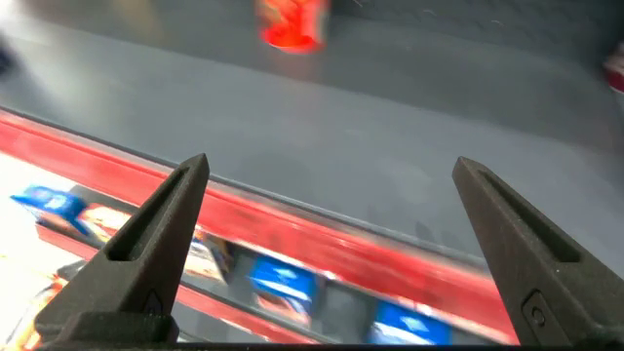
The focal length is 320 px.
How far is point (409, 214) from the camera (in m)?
0.24
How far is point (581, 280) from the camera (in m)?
0.07
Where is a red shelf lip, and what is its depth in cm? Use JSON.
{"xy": [441, 289], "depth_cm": 22.6}
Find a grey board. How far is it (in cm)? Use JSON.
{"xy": [338, 128], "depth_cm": 29.0}
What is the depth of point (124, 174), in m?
0.27
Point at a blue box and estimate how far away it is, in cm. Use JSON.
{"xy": [285, 283], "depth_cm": 45.7}
